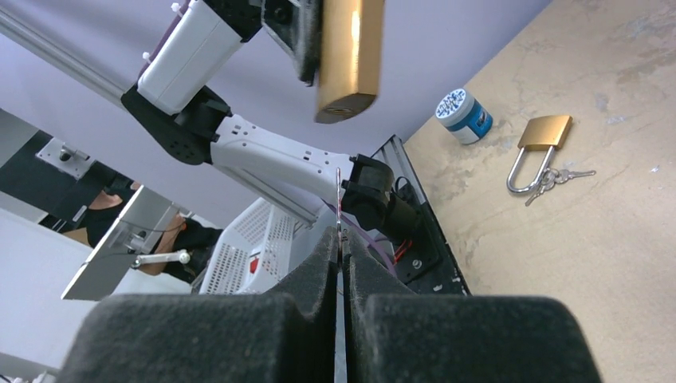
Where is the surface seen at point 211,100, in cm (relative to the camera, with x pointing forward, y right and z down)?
(46.1, -17.7, -12.9)

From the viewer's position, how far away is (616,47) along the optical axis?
44.9 cm

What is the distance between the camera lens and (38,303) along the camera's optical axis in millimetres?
2206

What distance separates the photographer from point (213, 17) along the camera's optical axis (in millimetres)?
312

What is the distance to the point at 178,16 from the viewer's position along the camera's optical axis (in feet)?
1.111

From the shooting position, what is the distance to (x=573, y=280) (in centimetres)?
33.9

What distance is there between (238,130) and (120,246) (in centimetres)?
88.7

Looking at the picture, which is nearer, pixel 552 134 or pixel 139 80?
pixel 139 80

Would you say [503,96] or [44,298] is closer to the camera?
[503,96]

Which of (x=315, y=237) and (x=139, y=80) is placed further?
(x=315, y=237)

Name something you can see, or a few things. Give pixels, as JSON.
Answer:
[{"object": "thin key", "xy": [339, 203]}]

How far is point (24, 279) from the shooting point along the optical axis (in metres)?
2.241

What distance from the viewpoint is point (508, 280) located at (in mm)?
394

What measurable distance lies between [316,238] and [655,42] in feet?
2.198

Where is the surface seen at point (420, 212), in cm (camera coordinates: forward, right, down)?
(56.3, 12.3, 2.5)

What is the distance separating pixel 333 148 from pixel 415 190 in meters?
0.263

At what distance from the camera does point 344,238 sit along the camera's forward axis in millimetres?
126

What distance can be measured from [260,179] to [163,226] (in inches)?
20.61
